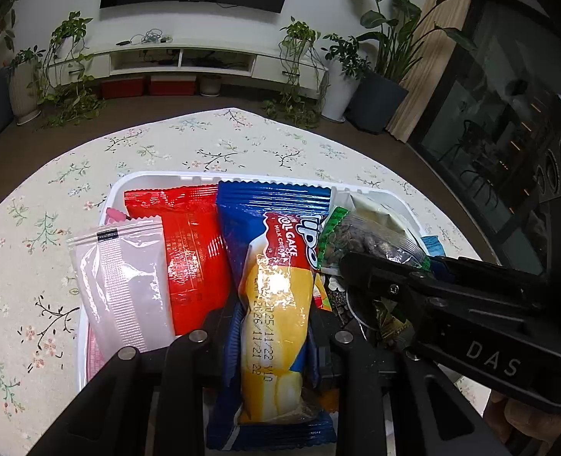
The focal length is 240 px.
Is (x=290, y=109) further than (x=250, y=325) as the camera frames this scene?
Yes

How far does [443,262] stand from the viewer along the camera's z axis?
0.123m

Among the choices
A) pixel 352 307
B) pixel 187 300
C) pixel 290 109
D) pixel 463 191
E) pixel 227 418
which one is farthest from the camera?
pixel 463 191

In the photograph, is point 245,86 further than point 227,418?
Yes

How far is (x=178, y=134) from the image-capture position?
0.852 ft

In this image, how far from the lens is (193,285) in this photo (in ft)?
0.345

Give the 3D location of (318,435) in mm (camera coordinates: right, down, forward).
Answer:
(17, 85, 69)

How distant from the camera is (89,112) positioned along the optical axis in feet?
3.359

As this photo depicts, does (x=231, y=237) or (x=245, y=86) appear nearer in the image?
(x=231, y=237)

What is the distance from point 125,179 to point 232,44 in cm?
172.5

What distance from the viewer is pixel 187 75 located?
134.2cm

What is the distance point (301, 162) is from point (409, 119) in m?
2.335

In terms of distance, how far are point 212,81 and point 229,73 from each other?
6.71 inches

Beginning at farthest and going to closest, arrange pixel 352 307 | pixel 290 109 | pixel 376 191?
1. pixel 290 109
2. pixel 376 191
3. pixel 352 307

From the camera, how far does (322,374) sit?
0.067 metres

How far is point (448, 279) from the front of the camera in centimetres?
11.7

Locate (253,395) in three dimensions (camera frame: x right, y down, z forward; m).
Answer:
(-0.010, 0.067, 0.077)

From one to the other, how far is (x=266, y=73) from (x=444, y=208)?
5.413 ft

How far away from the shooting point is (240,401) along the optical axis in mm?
79

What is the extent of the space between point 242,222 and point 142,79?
5.924 ft

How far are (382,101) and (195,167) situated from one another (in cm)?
198.9

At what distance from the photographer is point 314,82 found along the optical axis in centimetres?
151.8

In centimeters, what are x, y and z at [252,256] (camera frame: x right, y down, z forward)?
(-1.3, 1.3, 10.5)
